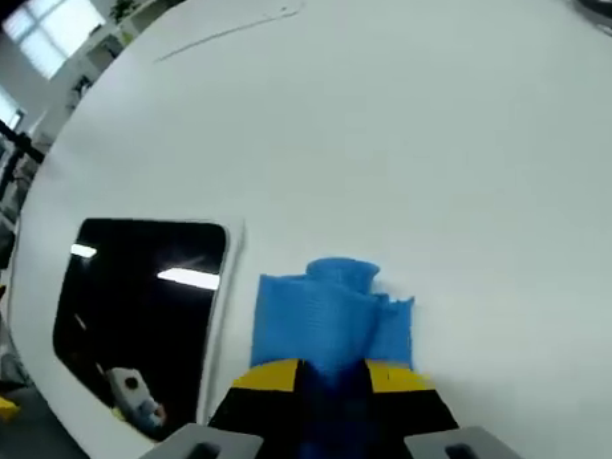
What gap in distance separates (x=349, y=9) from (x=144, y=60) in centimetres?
46.4

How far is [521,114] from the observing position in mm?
154

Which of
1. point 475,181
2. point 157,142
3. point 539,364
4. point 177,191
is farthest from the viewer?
point 157,142

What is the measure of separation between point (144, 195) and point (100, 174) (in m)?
0.137

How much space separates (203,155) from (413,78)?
0.188 metres

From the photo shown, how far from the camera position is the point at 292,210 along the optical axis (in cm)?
17.4

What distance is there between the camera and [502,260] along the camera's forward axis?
0.405 ft

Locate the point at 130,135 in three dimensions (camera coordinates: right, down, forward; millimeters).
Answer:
(-229, -122, 298)

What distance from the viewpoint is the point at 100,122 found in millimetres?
384

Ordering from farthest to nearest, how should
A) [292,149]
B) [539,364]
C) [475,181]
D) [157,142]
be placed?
[157,142]
[292,149]
[475,181]
[539,364]

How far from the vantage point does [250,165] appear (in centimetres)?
20.1

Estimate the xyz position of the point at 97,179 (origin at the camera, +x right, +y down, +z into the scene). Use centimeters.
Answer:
(-27.1, -6.6, 28.6)

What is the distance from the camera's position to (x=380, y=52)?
0.730 feet

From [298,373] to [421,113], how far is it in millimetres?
183

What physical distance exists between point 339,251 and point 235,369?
90 mm

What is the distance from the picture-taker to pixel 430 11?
9.64 inches

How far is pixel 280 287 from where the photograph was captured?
0.123 m

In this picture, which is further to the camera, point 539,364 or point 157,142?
point 157,142

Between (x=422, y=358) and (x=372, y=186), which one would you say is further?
(x=372, y=186)

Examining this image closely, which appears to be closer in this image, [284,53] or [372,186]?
[372,186]

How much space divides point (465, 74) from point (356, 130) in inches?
4.62

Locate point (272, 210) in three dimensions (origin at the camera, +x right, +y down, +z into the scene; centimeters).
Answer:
(-2.1, -1.2, 17.8)

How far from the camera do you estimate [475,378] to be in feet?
0.342
